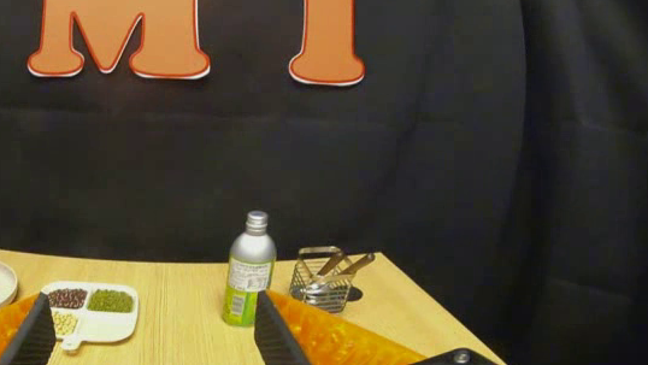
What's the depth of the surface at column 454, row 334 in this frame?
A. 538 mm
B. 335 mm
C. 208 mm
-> A
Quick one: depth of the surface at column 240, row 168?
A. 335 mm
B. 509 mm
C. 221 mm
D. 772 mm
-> D
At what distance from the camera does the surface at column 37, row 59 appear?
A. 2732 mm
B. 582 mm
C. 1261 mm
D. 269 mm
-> B
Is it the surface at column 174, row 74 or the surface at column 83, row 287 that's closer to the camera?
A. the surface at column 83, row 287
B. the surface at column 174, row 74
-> A
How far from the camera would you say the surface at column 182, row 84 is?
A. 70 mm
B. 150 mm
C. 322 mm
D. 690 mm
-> D
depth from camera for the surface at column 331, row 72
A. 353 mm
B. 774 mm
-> B
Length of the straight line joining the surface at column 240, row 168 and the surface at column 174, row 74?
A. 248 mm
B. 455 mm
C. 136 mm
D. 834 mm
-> A
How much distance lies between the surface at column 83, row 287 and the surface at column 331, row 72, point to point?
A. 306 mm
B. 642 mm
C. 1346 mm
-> B
